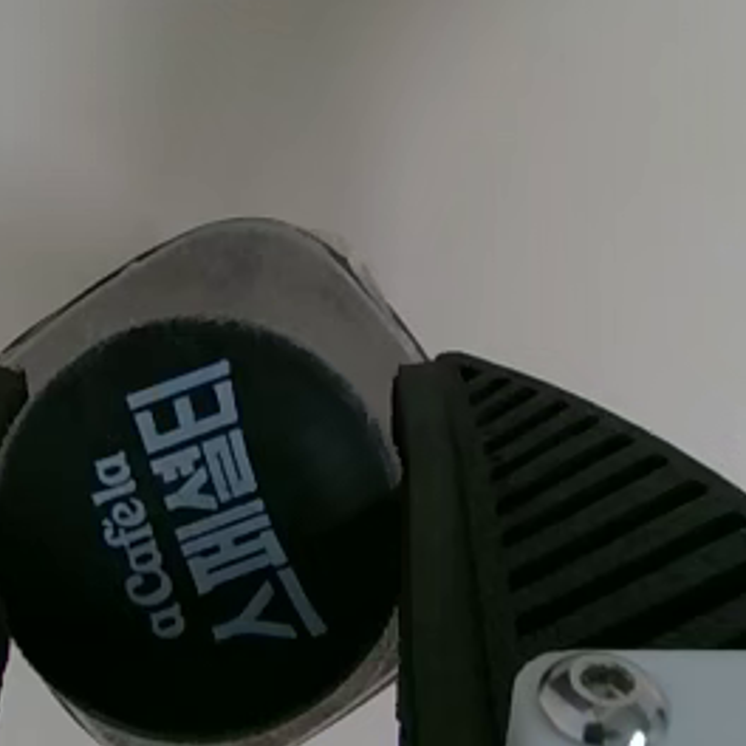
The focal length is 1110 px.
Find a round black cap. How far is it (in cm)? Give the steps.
Location: (196, 481)
Edges: (194, 320), (194, 741)
Size in the image = 741 - 320 = 421 px
True size ≈ 4.0 cm
Distance from the camera = focal length * true size / size in the image = 1110 * 4.0 / 421 = 10.5 cm
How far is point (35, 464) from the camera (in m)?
0.10
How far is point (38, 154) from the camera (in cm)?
27.5
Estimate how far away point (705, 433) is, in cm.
26.8
